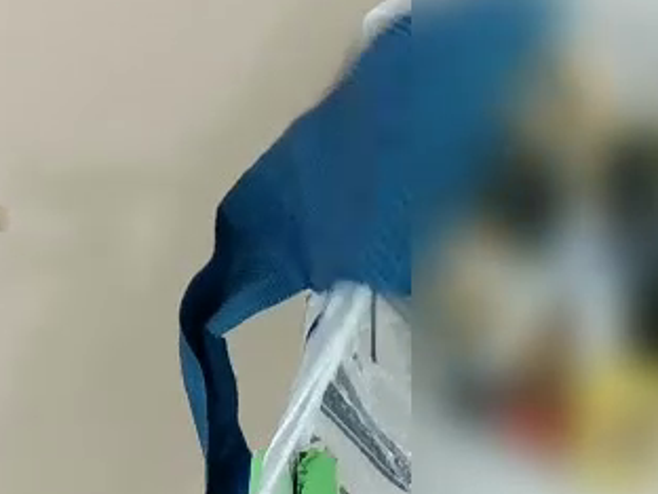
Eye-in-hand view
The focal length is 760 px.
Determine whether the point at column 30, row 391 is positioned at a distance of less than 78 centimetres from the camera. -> yes
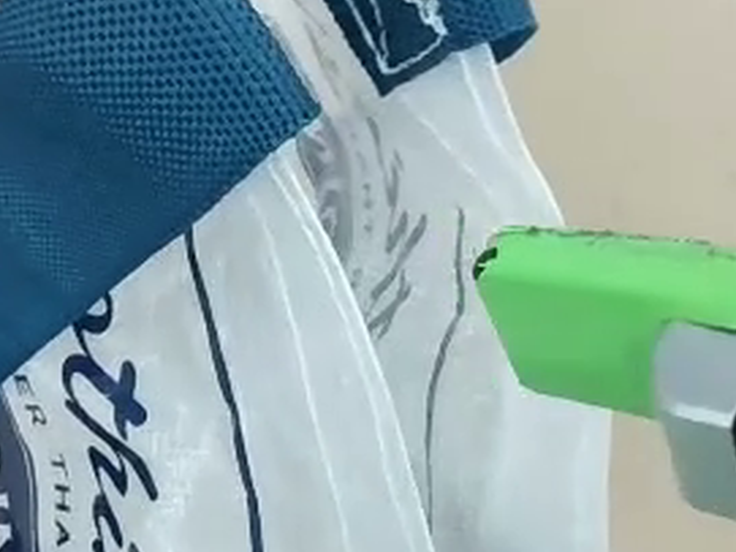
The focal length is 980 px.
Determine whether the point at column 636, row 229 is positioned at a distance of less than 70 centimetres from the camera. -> yes
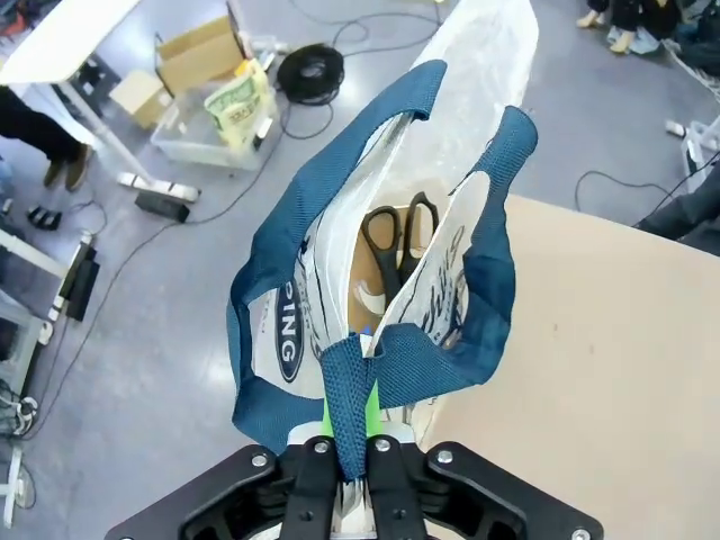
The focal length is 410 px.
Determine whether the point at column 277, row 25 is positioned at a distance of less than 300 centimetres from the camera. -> yes
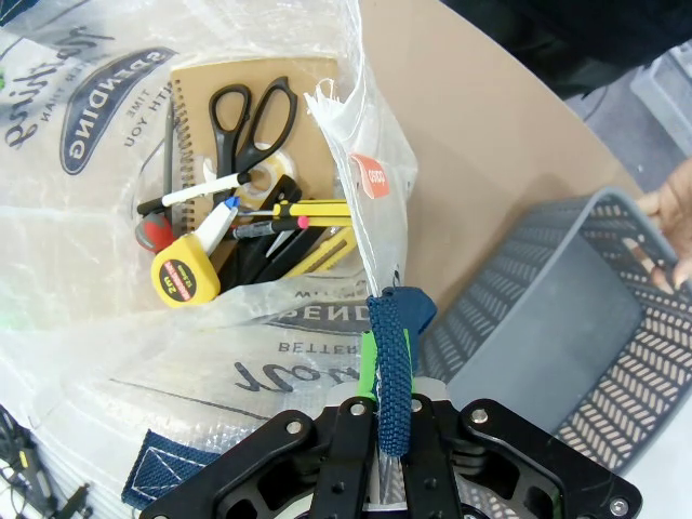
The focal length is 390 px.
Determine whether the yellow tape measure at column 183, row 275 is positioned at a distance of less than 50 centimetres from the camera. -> yes
